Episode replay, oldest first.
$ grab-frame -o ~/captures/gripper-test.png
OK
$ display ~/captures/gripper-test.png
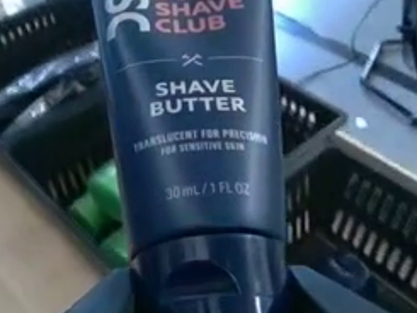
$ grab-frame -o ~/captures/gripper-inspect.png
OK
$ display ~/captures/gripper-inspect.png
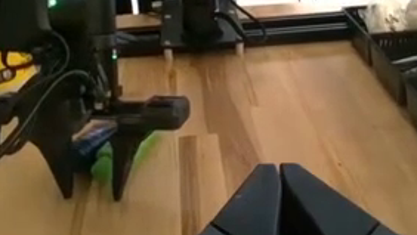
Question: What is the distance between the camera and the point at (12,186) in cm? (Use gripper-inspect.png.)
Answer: 49.3cm.

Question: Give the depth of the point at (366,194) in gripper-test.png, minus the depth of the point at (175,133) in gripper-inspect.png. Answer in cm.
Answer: -27.1cm.

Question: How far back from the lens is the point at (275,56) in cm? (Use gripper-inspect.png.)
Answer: 70.3cm.

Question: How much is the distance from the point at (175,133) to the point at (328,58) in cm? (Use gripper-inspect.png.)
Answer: 27.3cm.

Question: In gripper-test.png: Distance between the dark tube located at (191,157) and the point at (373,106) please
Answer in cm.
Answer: 173.1cm.

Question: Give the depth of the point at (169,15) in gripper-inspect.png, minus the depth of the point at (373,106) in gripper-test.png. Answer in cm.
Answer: -96.2cm.

